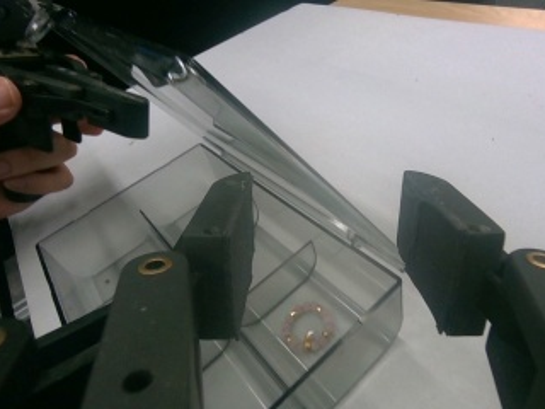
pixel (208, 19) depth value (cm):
68.1
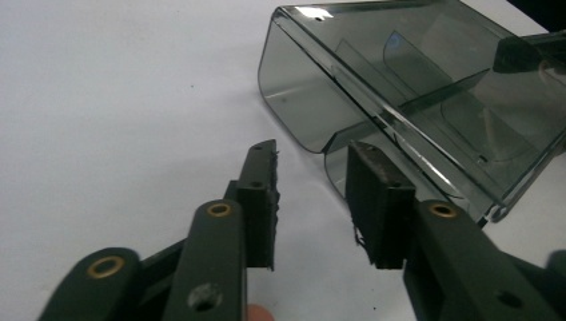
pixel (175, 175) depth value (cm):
12.5
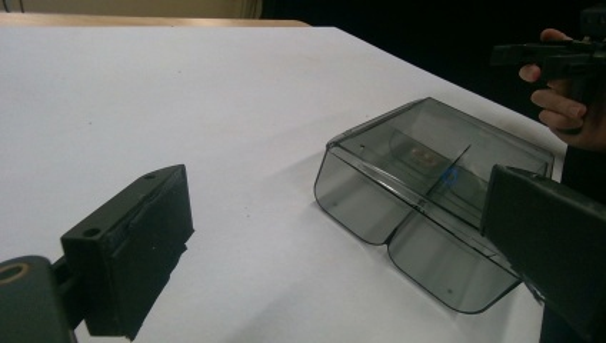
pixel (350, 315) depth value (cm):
16.0
